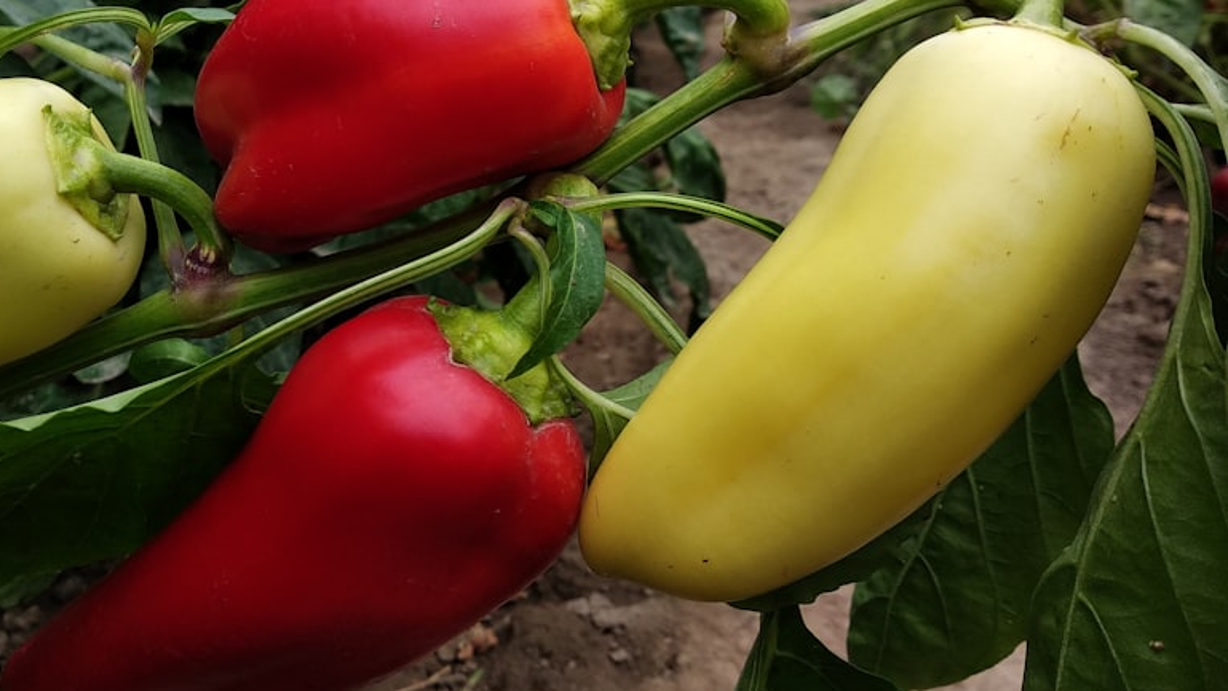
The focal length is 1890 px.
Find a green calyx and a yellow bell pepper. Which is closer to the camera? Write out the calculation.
Green calyx: at (593, 5), depth ≈ 35.2 cm
Yellow bell pepper: at (887, 319), depth ≈ 31.7 cm
Comparison: 31.7 < 35.2
Closer: yellow bell pepper
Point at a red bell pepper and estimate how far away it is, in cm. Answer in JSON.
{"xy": [323, 543], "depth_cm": 36.2}
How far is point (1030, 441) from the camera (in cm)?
41.6
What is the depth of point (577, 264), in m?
0.34
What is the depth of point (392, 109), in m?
0.35
